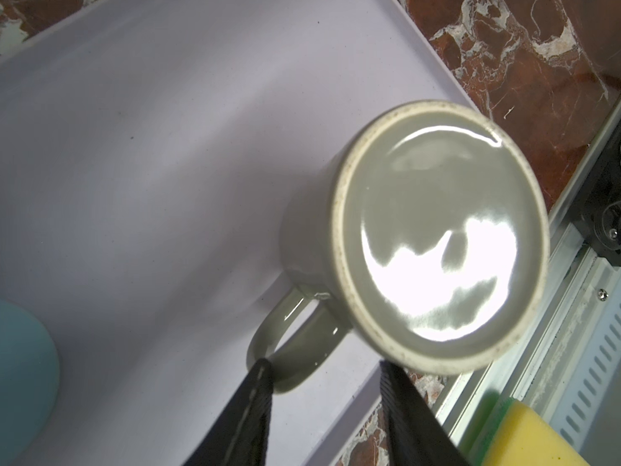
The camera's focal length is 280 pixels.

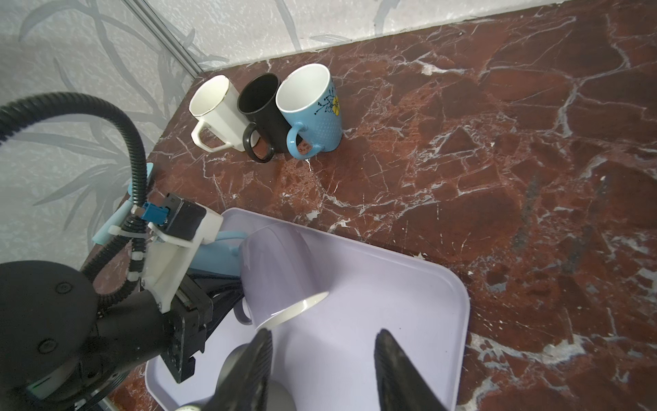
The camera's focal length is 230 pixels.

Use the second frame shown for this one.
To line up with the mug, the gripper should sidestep left.
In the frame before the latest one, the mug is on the right.
